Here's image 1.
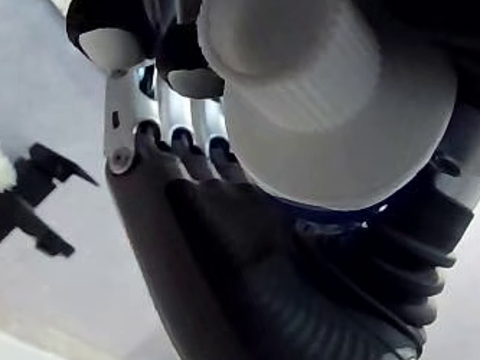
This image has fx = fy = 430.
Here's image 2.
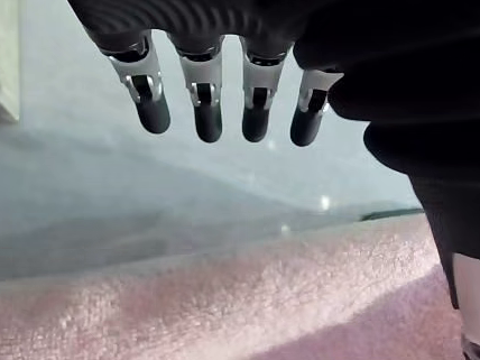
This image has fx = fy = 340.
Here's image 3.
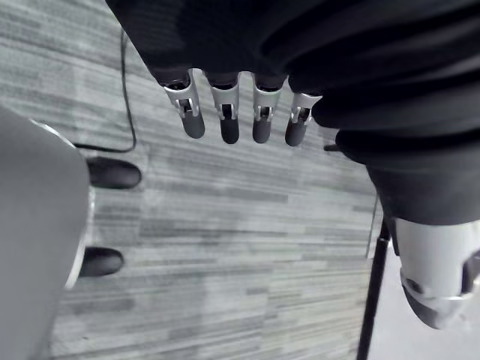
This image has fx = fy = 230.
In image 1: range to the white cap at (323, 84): 7.7 cm
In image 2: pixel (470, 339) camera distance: 8.3 cm
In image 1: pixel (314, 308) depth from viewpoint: 11.4 cm
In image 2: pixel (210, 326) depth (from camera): 15.5 cm
